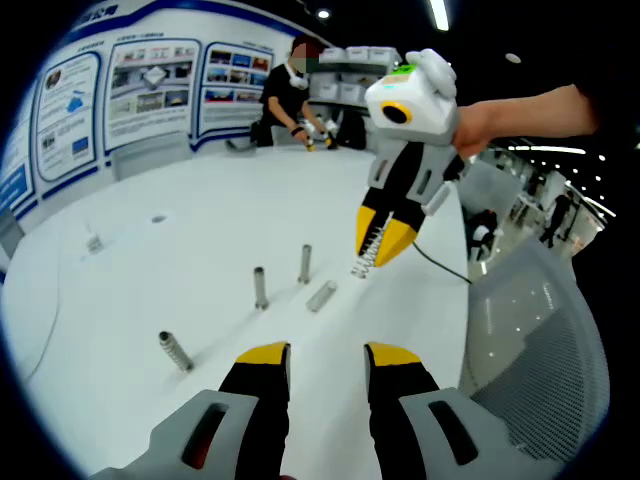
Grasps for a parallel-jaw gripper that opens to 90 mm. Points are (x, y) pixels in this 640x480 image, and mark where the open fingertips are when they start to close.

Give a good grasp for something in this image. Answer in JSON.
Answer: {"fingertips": [[289, 262], [320, 269]]}

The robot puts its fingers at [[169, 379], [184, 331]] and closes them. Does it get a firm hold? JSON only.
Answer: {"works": true}

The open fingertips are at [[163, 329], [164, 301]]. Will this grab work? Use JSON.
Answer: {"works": false, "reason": "misses"}

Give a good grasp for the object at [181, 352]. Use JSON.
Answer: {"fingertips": [[163, 366], [191, 343]]}

